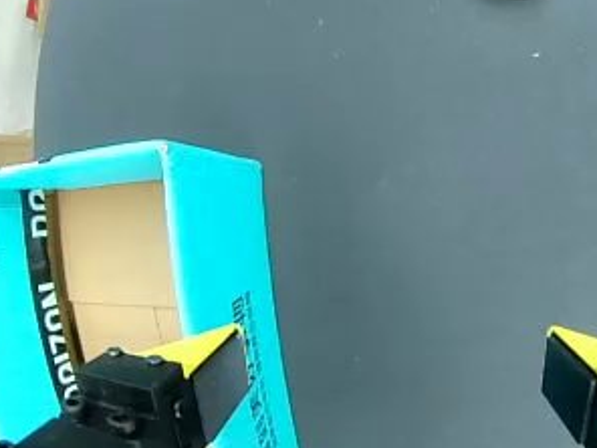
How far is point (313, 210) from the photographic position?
32.0cm

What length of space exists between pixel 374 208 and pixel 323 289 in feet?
0.24

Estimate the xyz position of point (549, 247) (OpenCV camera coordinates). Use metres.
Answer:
(0.189, 0.021, 0.285)

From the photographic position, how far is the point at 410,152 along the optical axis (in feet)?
0.99

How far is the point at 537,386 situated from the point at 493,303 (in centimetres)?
9.0

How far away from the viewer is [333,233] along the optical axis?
1.046 feet

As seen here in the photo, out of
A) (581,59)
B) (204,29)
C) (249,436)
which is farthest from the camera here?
(204,29)

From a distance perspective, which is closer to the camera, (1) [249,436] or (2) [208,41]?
(1) [249,436]

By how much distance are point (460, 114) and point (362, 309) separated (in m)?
0.17

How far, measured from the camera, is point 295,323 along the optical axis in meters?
0.33

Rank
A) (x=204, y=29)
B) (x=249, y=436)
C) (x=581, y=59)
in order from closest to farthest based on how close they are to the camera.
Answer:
(x=249, y=436) → (x=581, y=59) → (x=204, y=29)

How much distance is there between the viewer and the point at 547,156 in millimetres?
279

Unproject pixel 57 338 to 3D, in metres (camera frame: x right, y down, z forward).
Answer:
(-0.226, 0.106, 0.338)

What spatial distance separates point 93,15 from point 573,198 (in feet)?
1.52

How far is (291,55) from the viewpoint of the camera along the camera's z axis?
0.31 metres

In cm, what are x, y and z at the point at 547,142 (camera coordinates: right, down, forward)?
(18.6, -6.0, 27.7)

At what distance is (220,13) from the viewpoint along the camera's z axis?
12.64 inches

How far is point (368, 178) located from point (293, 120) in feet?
0.24

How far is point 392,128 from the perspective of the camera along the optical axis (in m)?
0.30

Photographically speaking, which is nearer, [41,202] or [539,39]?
[539,39]

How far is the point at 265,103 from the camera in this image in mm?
320

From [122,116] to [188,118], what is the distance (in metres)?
0.07
